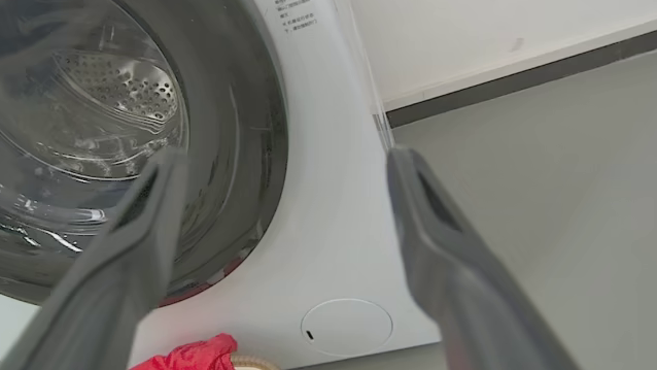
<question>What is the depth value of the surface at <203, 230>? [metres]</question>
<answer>0.508</answer>
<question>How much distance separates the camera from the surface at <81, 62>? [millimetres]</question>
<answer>481</answer>
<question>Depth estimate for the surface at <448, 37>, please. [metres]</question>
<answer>1.051</answer>
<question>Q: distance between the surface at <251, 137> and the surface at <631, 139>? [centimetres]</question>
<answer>73.4</answer>
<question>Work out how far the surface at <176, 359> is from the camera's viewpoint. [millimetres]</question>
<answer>606</answer>
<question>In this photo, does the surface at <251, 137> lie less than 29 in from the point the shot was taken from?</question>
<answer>yes</answer>
